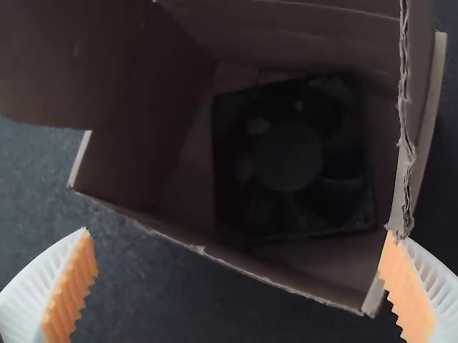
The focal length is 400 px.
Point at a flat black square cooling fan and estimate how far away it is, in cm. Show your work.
Location: (293, 158)
Endpoints: (214, 169), (364, 150)
Apparent size = √((364 - 214)² + (169 - 150)²) = 151 px
Actual size ≈ 10.1 cm
Distance = focal length · actual size / apparent size = 400 · 10.1 / 151 = 26.8 cm
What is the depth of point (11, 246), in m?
0.362
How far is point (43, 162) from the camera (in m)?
0.363
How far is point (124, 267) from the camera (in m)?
0.291
